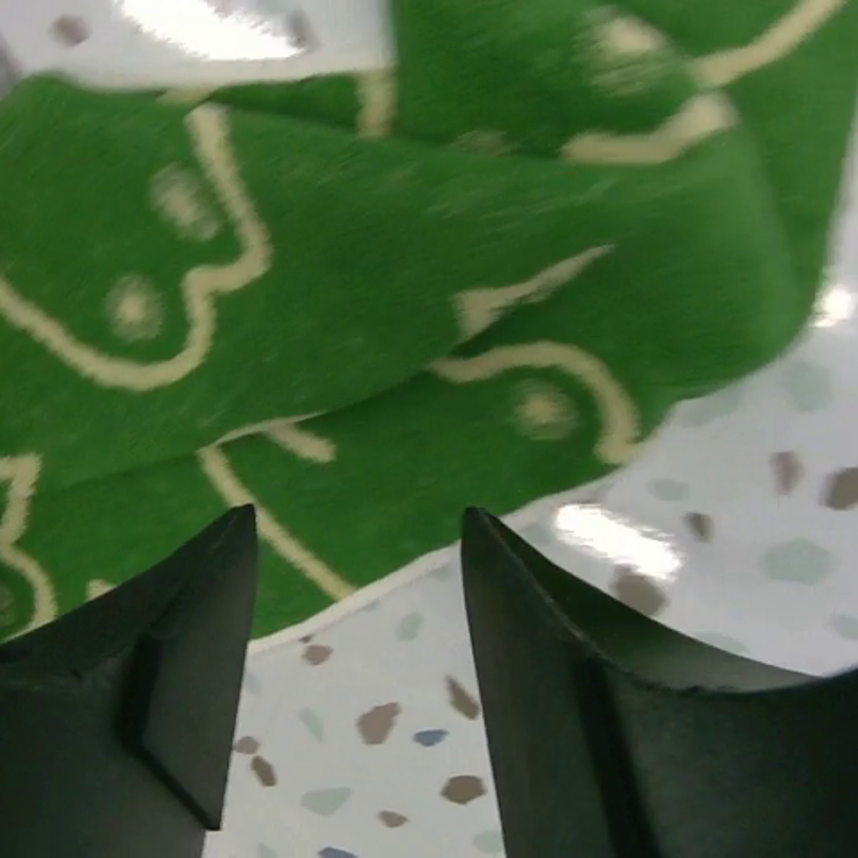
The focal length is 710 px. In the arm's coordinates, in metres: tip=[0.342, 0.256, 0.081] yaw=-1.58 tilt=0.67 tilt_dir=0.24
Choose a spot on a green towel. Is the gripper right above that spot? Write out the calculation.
Green towel: at (369, 304)
Spot straight below the gripper: (404, 446)
Offset right in the picture ≈ -0.008 m
Offset up in the picture ≈ 0.043 m
Picture right, in the arm's axes = (cos(yaw), sin(yaw)) = (cos(-1.58), sin(-1.58)) = (-0.009, -1.000)
Picture up, in the arm's axes = (-sin(yaw), cos(yaw)) = (1.000, -0.009)
Move = offset right * picture right + offset up * picture up = -0.008 * (-0.009, -1.000) + 0.043 * (1.000, -0.009) = (0.043, 0.008) m
Target = tip + move = (0.342, 0.256) + (0.043, 0.008) = (0.385, 0.264) m
Distance to move = sqrt(0.043^2 + 0.008^2) = 0.044 m
Lined up (within 0.02 m)? 0.044 >= 0.02, so no
